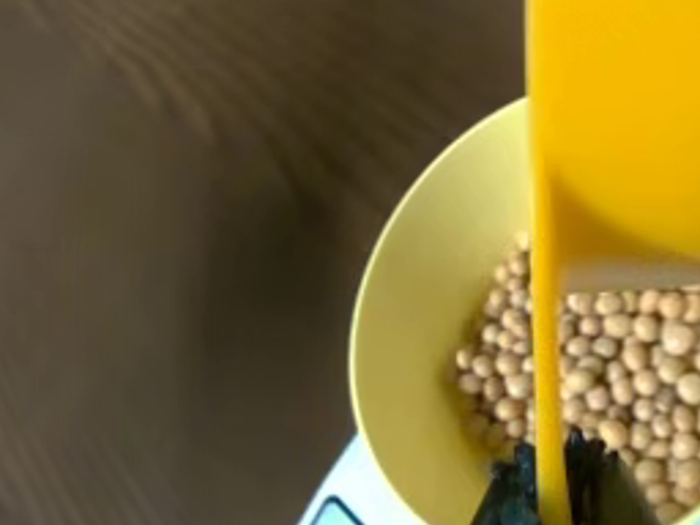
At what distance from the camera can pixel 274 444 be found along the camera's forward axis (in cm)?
35.5

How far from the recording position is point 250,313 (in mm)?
392

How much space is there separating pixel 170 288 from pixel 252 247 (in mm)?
48

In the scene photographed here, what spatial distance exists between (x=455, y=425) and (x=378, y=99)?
0.199m

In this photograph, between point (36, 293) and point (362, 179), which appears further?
point (36, 293)

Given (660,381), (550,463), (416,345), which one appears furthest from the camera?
(416,345)

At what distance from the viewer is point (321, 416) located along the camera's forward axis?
1.134ft

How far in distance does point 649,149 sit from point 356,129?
1.044 feet

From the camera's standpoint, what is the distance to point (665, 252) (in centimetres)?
8.8

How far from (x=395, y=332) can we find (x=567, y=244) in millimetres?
154

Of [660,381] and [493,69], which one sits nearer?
[660,381]

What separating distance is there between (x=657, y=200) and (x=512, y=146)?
15.4cm

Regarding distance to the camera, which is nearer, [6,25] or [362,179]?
[362,179]

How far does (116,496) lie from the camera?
398 mm

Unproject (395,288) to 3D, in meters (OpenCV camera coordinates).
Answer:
(0.013, 0.007, 0.243)

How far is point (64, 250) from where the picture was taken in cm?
49.8

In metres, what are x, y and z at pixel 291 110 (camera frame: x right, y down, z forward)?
(-0.026, -0.072, 0.431)

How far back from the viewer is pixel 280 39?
461 mm

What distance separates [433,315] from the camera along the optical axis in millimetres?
248

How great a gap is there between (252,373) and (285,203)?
77 millimetres

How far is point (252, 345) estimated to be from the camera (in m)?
0.384

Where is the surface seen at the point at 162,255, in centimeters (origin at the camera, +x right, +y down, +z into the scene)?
(-8.4, -0.4, 44.5)

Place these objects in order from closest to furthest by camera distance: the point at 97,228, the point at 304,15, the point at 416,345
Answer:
the point at 416,345
the point at 304,15
the point at 97,228
